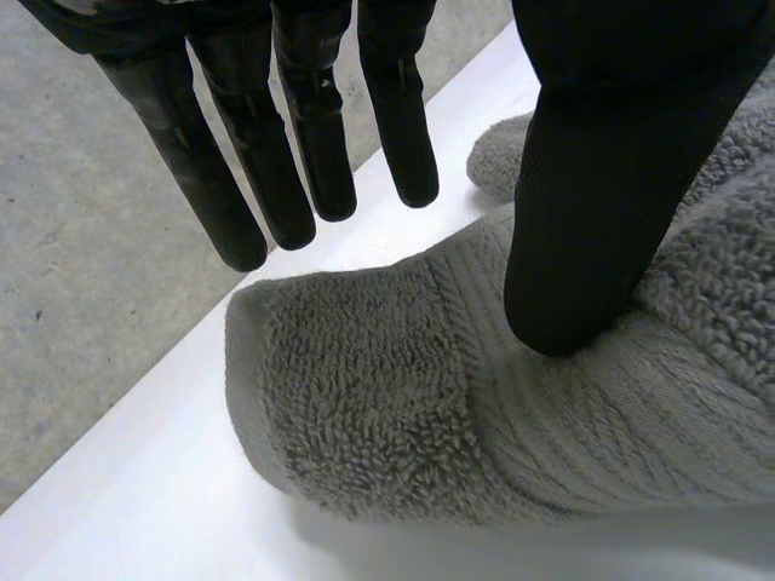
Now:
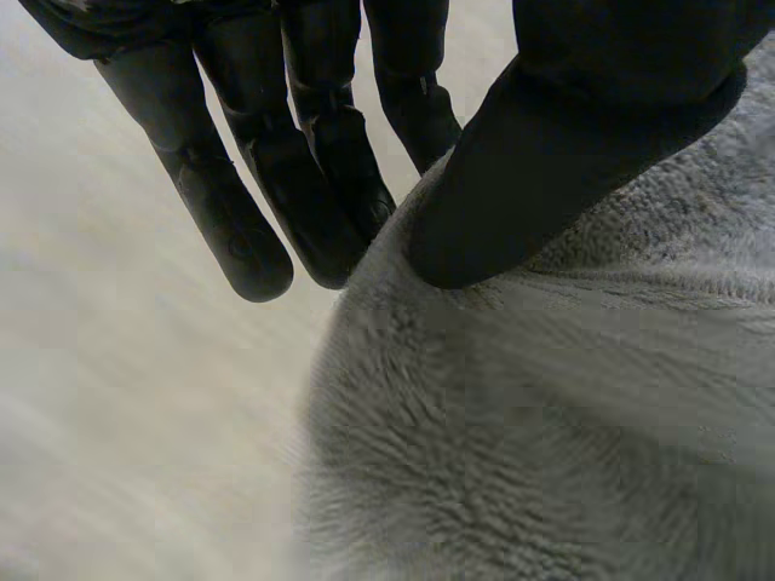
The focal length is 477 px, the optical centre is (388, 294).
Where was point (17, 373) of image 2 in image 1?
out of view
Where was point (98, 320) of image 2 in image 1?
out of view
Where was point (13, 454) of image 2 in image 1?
out of view
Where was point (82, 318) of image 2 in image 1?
out of view
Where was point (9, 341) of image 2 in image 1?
out of view
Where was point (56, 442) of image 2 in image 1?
out of view
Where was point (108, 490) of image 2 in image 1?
out of view
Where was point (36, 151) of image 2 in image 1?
out of view
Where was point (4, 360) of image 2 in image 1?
out of view
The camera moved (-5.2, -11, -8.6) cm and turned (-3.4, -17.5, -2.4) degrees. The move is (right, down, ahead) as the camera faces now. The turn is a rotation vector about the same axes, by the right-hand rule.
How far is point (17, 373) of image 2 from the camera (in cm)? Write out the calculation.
In image 1: out of view, so can't triangulate
Depth ≈ 47.0 cm
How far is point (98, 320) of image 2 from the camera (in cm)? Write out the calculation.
In image 1: out of view, so can't triangulate
Depth ≈ 49.1 cm
